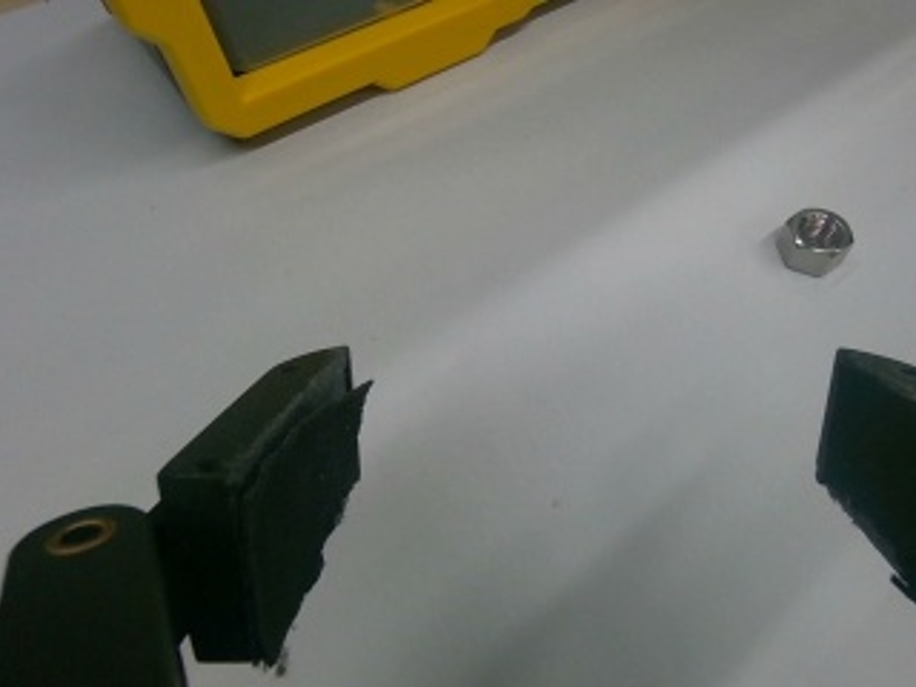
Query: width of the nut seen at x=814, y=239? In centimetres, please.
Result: I'd estimate 2.5 cm.
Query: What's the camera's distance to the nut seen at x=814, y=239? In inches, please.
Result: 8.8 in from the camera.
